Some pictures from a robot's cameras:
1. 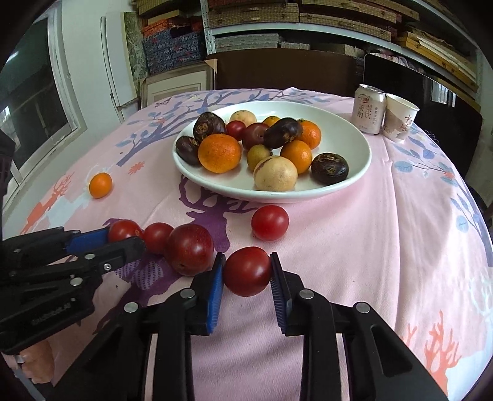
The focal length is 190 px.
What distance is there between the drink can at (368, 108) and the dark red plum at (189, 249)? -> 14.0 inches
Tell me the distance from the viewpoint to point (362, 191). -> 7.4 inches
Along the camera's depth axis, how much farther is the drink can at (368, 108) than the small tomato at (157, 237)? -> 4.4 inches
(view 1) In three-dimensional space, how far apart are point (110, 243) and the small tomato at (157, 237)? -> 1.7 inches
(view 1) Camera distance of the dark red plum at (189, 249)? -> 4.9 inches
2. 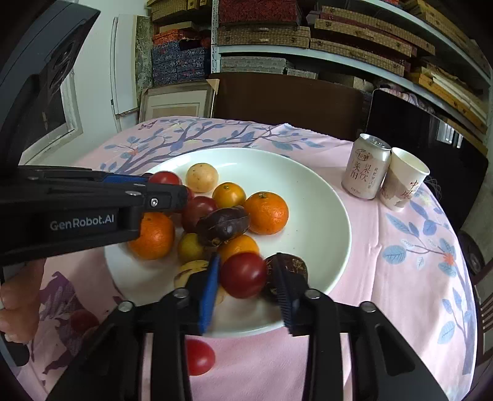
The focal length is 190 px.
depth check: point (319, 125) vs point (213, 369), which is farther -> point (319, 125)
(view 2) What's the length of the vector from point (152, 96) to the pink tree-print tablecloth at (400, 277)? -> 61.0 inches
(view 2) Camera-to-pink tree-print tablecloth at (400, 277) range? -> 5.9 inches
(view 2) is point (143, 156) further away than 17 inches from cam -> no
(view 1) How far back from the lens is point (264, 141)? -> 7.6 inches
